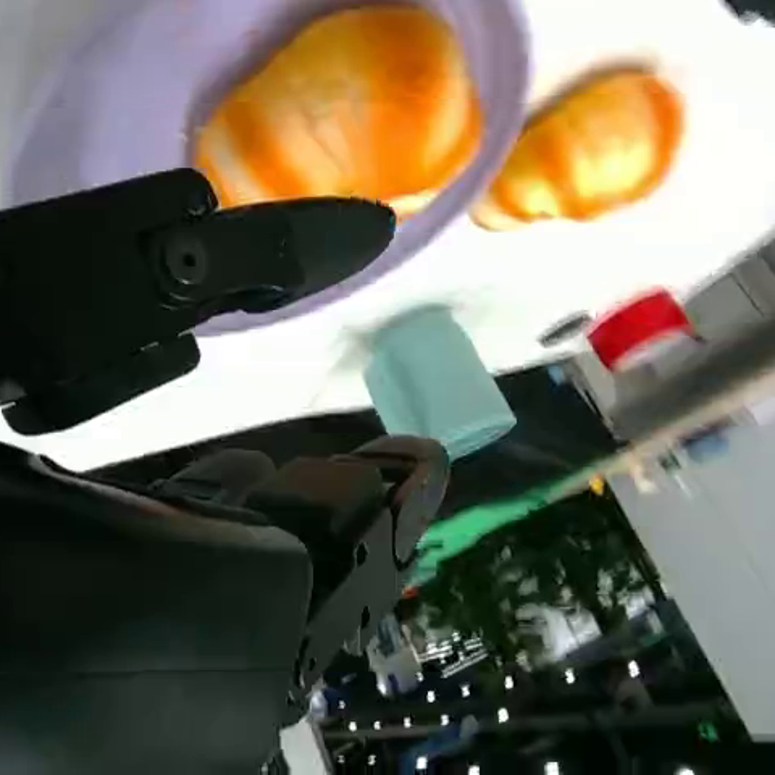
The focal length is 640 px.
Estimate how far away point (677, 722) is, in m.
3.78
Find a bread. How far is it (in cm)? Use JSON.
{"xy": [362, 108], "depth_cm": 20.1}
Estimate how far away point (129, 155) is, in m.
0.22
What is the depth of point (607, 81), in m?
0.29
